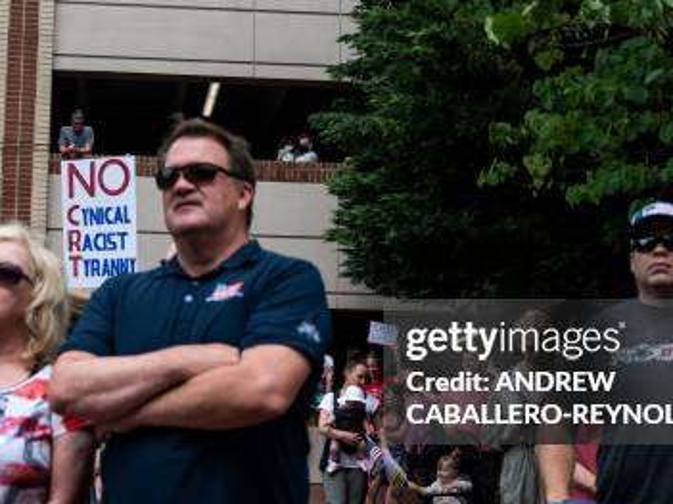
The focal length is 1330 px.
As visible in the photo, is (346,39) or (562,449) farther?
(346,39)

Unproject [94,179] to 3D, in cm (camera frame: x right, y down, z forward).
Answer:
(-179, -54, 975)

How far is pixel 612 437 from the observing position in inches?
174

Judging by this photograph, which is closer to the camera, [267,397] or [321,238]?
[267,397]

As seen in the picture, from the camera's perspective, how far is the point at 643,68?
7406mm

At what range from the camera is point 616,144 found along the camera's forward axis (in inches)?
303

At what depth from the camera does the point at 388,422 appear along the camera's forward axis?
2136 centimetres

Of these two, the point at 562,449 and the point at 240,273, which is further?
the point at 562,449

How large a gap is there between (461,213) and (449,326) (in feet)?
11.6

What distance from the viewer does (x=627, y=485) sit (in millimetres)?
4314

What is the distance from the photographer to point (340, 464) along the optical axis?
13808mm

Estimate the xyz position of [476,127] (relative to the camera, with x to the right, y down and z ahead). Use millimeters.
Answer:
(1388, -1238, 13228)

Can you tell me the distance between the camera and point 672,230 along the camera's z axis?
4440 millimetres

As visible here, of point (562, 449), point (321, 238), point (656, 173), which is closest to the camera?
point (562, 449)

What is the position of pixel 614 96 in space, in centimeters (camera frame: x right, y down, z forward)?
(155, -87, 747)

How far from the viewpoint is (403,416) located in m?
20.0

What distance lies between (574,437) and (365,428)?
421 inches

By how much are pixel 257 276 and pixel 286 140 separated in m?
21.9

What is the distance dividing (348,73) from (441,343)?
13.9 feet

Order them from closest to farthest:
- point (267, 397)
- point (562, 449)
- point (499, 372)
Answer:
point (267, 397) → point (562, 449) → point (499, 372)

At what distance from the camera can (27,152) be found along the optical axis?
23.3m

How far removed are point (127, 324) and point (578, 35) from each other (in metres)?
6.67

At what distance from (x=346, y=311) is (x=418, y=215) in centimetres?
1063
